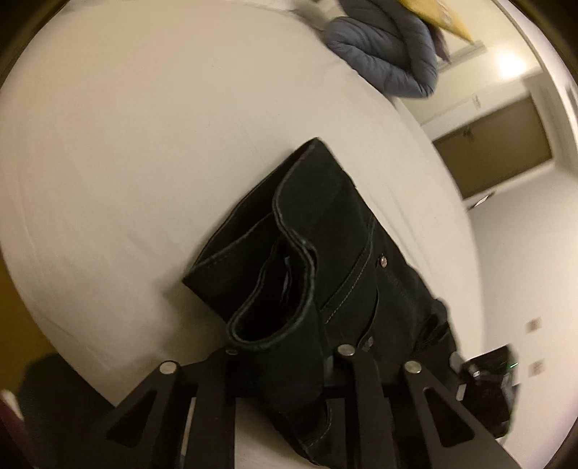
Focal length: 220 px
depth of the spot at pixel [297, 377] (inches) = 3
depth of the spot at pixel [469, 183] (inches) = 87
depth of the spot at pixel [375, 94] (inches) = 24
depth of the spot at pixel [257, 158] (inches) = 7
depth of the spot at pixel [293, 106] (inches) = 10
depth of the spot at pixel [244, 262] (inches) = 5
